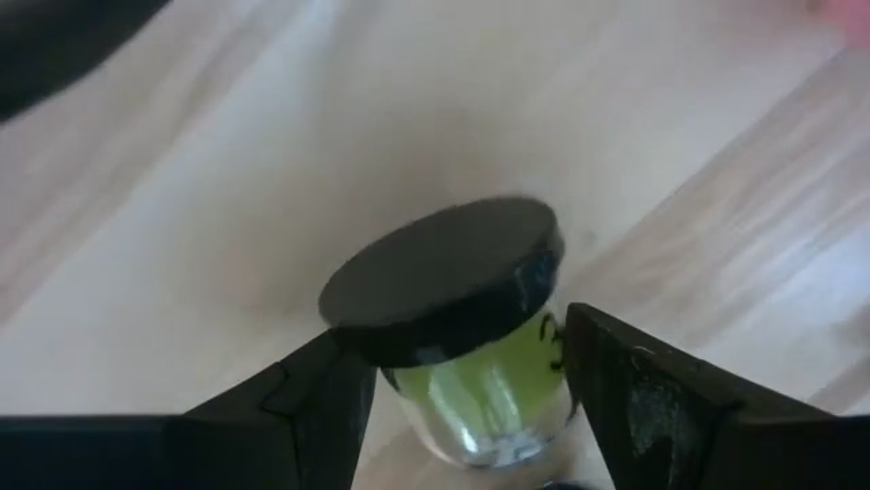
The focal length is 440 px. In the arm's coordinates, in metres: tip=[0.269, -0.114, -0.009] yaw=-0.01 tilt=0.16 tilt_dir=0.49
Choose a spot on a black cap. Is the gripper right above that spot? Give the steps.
Black cap: pixel (445, 285)
Where the gripper would land: (478, 326)
Error right in the image: about -0.013 m
Error up in the image: about 0.022 m
Image right, in the arm's axes = (cos(yaw), sin(yaw)) = (cos(-0.01), sin(-0.01)) = (1.000, -0.010)
Image up, in the arm's axes = (-sin(yaw), cos(yaw)) = (0.010, 1.000)
Move = error right * image right + error up * image up = -0.013 * (1.000, -0.010) + 0.022 * (0.010, 1.000) = (-0.013, 0.022) m
New position = tip + move = (0.269, -0.114) + (-0.013, 0.022) = (0.256, -0.092) m
Length of the move = sqrt((-0.013)^2 + 0.022^2) = 0.026 m
Lined up (within 0.02 m)? 0.026 >= 0.02, so no
